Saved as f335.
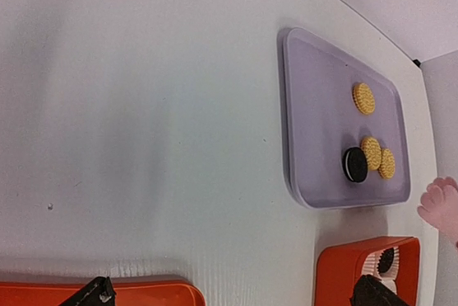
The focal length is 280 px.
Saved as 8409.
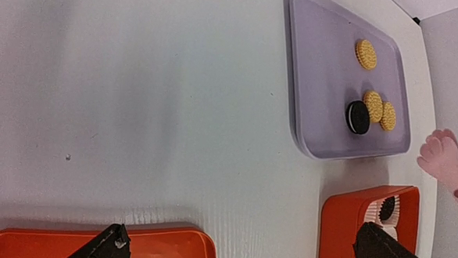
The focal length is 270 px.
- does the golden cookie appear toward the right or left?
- right
